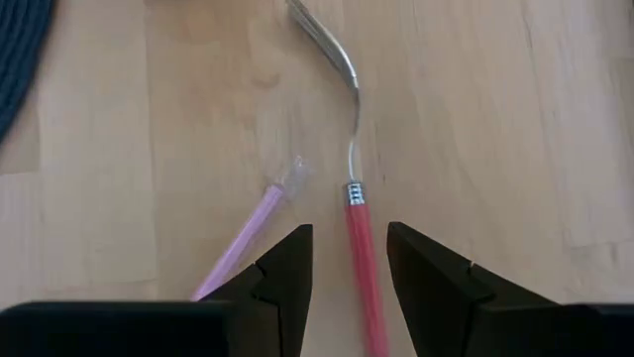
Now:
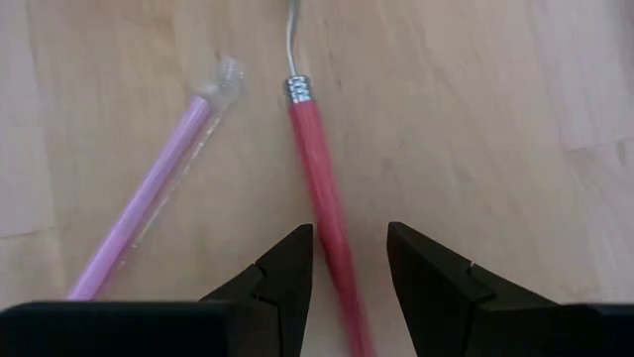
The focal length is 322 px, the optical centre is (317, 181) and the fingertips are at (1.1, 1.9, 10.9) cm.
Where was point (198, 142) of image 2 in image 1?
[271, 219]
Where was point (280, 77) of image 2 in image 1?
[340, 181]
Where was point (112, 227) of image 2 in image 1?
[201, 281]
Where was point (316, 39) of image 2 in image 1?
[368, 143]
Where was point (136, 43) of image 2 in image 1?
[228, 137]
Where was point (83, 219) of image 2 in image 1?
[176, 270]
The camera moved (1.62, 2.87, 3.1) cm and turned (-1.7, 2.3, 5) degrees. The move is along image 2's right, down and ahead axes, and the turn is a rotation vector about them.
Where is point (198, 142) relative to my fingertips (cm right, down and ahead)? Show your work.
Same point in image 1: (271, 219)
Lens distortion: small
Corrected for the turn = (271, 219) rotated by (1.7, -2.3, -5) degrees = (261, 214)
Parallax in y = 214 - 142 = 72 px
Pixels from centre = 214 - 181 = 33 px
Depth = (focal length * move down - pixels from centre * move ahead) / parallax = (322 * 2.87 - 33 * 3.1) / 72 = (924.14 - 102.3) / 72 = 821.84 / 72 = 11.4 cm
Right of the camera = (x - centre x) * depth / focal length = (198 - 317) * 11.4 / 322 = -4.2 cm
Down from the camera = (y - centre y) * depth / focal length = (142 - 181) * 11.4 / 322 = -1.4 cm
From the fingertips = (right, down, depth) - fingertips = (-4.2, -1.4, 11.4) - (1.1, 1.9, 10.9) = (-5.3, -3.3, 0.5) cm
Between the fingers? no
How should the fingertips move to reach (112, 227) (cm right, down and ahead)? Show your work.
Same point in image 1: (201, 281)
Lens distortion: small
Corrected for the turn = (201, 281) rotated by (1.7, -2.3, -5) degrees = (196, 282)
Parallax in x = 196 - 112 = 84 px
Pixels from centre = 196 - 317 = -121 px
Depth = (focal length * move right - pixels from centre * move ahead) / parallax = (322 * 1.62 - (-121) * 3.1) / 84 = (521.64 - (-375.1)) / 84 = 896.74 / 84 = 10.7 cm
Right of the camera = (x - centre x) * depth / focal length = (112 - 317) * 10.7 / 322 = -6.8 cm
Down from the camera = (y - centre y) * depth / focal length = (227 - 181) * 10.7 / 322 = 1.5 cm
From the fingertips = (right, down, depth) - fingertips = (-6.8, 1.5, 10.7) - (1.1, 1.9, 10.9) = (-7.9, -0.4, -0.2) cm
Between the fingers? no
